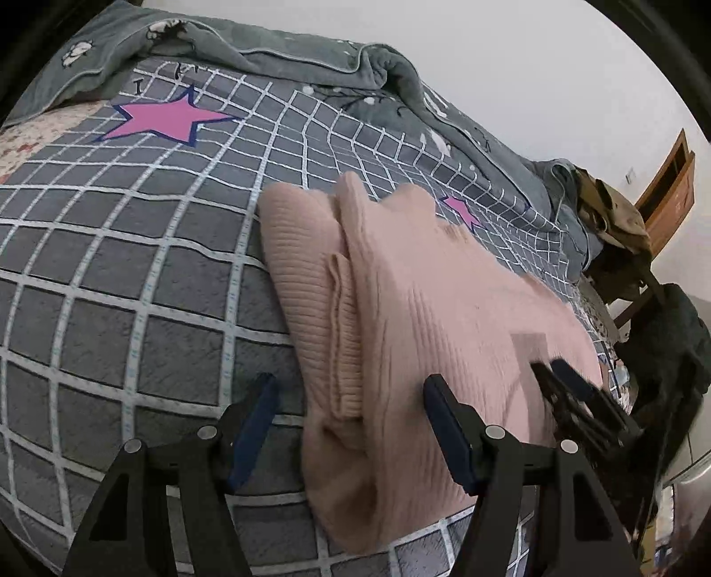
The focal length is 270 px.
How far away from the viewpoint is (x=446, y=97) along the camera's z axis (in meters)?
0.654

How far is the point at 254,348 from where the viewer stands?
0.370ft

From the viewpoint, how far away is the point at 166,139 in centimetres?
17.5

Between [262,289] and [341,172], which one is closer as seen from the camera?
[262,289]

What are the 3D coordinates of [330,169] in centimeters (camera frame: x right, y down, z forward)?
(-2.4, -15.6, 27.9)

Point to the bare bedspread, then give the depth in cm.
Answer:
(133,275), 9.6 cm

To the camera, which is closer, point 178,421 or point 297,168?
point 178,421

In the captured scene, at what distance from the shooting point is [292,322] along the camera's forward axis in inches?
4.72

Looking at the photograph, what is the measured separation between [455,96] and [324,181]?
787 mm

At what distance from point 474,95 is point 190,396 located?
3.418ft

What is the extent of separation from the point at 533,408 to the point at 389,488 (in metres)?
0.122

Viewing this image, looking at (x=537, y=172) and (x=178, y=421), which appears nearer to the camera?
(x=178, y=421)

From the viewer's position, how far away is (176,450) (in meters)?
0.062

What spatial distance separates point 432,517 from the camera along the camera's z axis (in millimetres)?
89

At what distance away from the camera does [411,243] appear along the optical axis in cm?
17.2

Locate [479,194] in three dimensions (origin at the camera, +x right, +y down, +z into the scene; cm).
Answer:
(27.1, -24.1, 49.7)

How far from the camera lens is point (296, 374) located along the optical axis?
11.7 centimetres

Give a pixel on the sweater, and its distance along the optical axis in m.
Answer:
[400, 311], 0.118 m

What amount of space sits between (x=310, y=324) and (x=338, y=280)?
2.3cm
